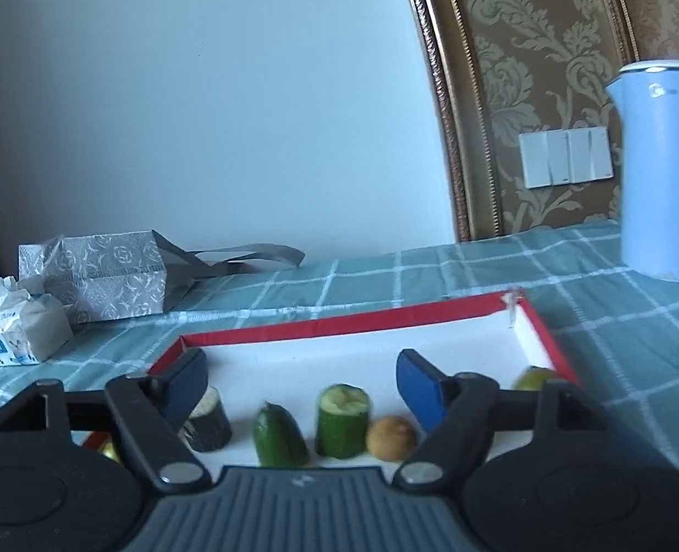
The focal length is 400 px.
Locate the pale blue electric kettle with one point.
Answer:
(677, 170)

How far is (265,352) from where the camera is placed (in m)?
0.369

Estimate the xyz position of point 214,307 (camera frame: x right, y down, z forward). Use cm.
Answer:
(-16.7, 4.2, 53.0)

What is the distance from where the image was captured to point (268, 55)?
673 millimetres

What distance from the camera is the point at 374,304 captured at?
1.472ft

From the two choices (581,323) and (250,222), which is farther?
(250,222)

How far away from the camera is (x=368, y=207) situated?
74.1 centimetres

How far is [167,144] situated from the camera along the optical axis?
75.9cm

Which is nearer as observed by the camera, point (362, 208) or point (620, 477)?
point (620, 477)

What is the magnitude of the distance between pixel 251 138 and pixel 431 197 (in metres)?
0.351

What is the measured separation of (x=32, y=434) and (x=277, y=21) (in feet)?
2.549

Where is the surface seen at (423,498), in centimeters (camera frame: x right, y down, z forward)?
(1.3, 3.3, 5.3)

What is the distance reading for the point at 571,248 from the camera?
1.561 ft

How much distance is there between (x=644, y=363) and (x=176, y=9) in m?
0.928

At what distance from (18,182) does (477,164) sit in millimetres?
1104

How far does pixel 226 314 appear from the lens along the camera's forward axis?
0.491 metres

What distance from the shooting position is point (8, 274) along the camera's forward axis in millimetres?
934

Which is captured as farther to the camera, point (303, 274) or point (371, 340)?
point (303, 274)
